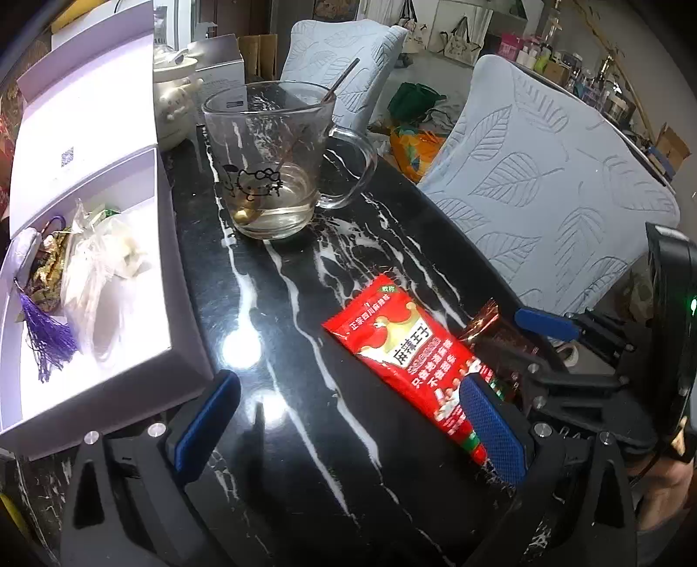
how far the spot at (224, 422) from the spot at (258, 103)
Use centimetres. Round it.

20

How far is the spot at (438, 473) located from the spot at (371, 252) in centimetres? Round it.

17

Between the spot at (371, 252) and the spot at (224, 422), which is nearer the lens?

spot at (224, 422)

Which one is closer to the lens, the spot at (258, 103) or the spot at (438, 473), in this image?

spot at (438, 473)

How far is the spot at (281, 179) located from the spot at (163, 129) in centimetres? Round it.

25

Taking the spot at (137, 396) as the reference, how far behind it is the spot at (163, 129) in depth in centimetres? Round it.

13

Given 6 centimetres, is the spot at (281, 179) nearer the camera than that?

no

